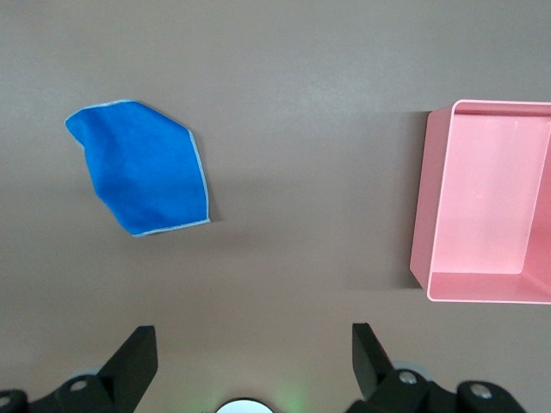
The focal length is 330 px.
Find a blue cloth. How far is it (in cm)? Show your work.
Position in the image: (142, 155)
Edges: (122, 101), (155, 232)
Size in pixels = √((155 − 122)² + (232 − 101)²) = 135 px
Real size ≈ 23.7 cm
Depth = focal length × real size ÷ size in pixels = 330 × 23.7 ÷ 135 = 57.9 cm
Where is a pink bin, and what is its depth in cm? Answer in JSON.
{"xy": [480, 249], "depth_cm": 63.5}
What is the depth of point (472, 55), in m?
0.56
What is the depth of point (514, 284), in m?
0.61
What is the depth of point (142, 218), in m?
0.60
